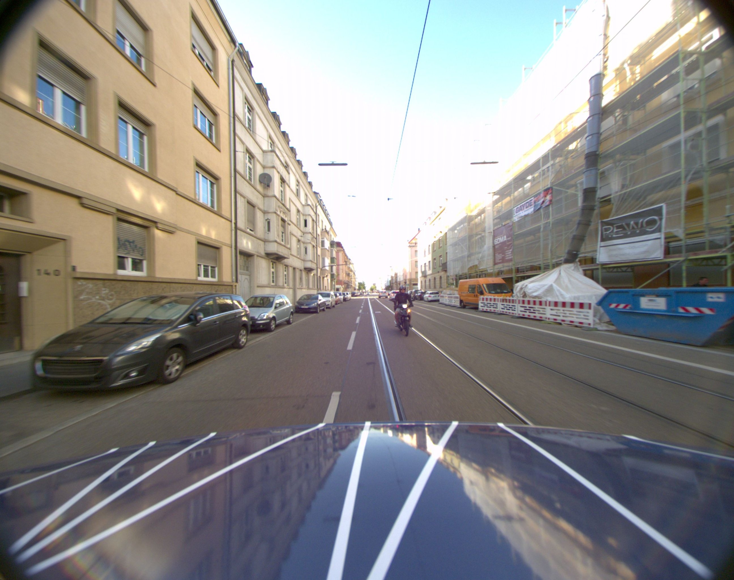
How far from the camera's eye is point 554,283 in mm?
11929

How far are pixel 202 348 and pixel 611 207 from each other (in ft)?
56.8

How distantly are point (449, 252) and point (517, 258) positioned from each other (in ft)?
40.5

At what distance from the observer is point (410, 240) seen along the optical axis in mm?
77878

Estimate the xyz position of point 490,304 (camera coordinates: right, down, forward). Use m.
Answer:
(7.99, 0.72, 16.87)

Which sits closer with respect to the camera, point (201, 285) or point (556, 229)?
point (201, 285)

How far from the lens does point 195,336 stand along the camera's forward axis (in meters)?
5.32

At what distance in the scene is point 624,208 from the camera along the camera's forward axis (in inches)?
465

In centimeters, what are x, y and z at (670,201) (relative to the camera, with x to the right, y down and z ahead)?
(1240, -376, 1059)

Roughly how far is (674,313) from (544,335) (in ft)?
10.2

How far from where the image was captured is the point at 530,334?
9.10m

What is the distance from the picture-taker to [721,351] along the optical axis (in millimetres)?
6457

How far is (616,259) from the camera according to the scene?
11.1 m

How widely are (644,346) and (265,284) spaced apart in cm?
1919

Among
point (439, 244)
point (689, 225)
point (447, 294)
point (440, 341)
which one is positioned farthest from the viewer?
point (439, 244)

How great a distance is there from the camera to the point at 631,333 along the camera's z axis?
8283mm

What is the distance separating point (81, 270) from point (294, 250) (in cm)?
1986

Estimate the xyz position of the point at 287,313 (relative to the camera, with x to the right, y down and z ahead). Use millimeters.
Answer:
(-3797, 972, 12055)

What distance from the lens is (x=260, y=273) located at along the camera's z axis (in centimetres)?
1794

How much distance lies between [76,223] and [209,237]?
224 inches

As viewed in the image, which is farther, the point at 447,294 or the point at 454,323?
the point at 447,294

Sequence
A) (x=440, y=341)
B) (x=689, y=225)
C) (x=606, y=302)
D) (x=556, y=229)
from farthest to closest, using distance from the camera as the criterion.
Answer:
(x=556, y=229)
(x=689, y=225)
(x=606, y=302)
(x=440, y=341)

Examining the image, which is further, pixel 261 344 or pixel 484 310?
pixel 484 310
